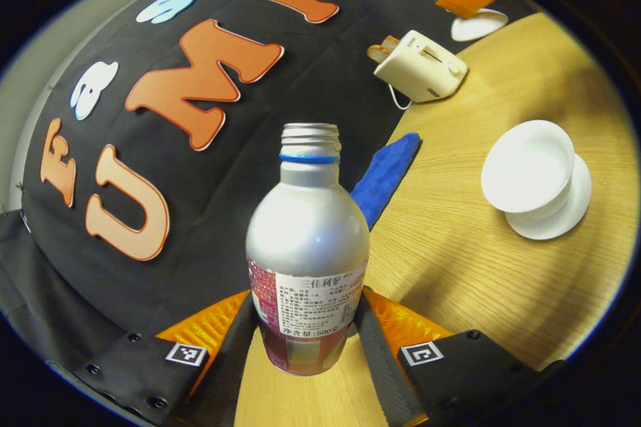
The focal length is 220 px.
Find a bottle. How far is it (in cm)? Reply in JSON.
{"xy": [308, 231], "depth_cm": 8.8}
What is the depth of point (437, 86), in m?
0.323
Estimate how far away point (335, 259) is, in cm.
8.7
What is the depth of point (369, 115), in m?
0.540
